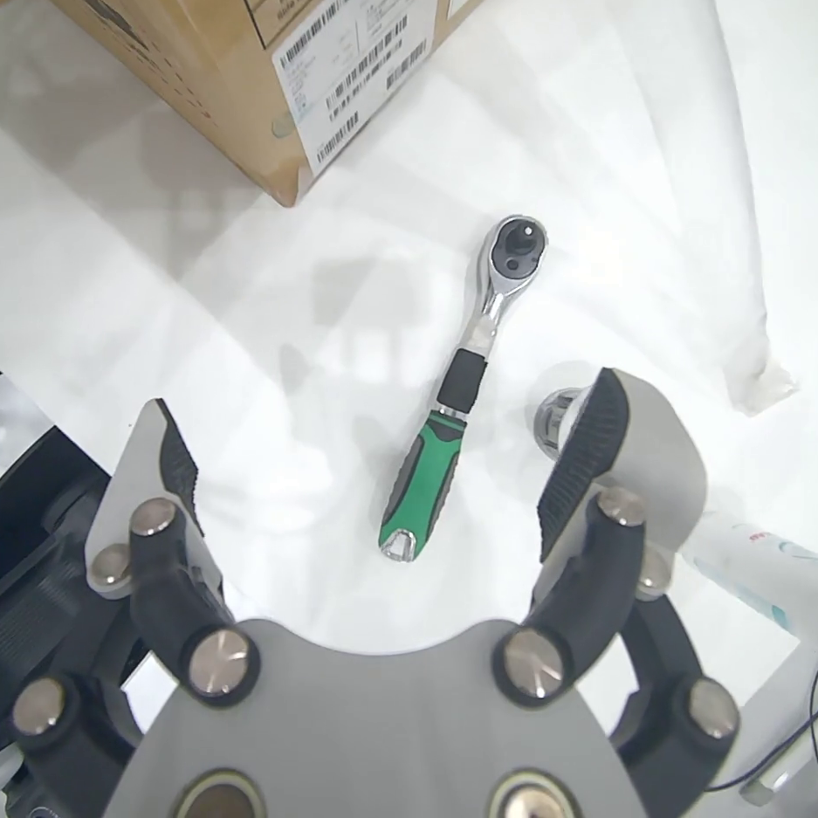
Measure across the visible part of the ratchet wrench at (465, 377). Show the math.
True size ≈ 20.2 cm
Endpoints: (398, 560), (525, 216)
Size in pixels = sqrt((525 - 398)^2 + (560 - 216)^2) = 367 px
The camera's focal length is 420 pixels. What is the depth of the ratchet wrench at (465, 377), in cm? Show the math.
Distance from the camera = focal length * true size / size in pixels = 420 * 20.2 / 367 = 23.1 cm
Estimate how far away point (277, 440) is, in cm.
25.6
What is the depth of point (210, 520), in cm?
25.8
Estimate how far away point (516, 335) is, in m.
0.253
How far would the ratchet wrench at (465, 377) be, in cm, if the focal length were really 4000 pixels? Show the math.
Distance from the camera = focal length * true size / size in pixels = 4000 * 20.2 / 367 = 220.2 cm
